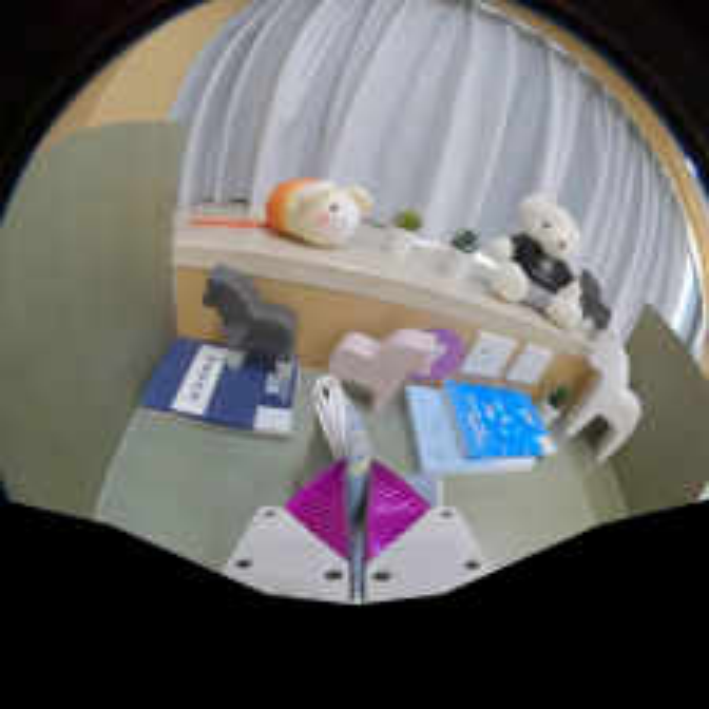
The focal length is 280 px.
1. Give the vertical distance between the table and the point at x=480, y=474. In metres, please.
0.000 meters
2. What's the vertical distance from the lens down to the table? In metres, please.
0.331 meters
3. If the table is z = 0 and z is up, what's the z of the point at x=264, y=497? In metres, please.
0.000 meters
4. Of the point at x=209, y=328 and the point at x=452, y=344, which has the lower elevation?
The point at x=209, y=328
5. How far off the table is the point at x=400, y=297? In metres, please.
0.171 meters
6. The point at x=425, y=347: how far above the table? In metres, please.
0.146 meters
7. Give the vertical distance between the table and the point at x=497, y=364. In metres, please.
0.095 meters
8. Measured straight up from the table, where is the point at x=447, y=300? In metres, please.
0.186 meters
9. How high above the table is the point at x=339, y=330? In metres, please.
0.093 meters
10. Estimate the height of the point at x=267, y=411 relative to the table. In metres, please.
0.034 meters
